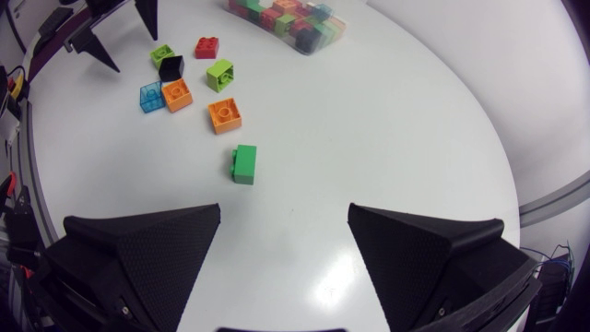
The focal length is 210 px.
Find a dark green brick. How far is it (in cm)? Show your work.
Location: (244, 163)
Endpoints: (232, 163), (255, 165)
Size in the image = sqrt((255 - 232)**2 + (165 - 163)**2) = 23 px
Actual size ~ 2.2 cm
Depth = focal length * actual size / size in the image = 210 * 2.2 / 23 = 20.1 cm
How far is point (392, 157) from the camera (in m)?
0.270
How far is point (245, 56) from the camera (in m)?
0.296
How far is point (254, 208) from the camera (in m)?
0.213
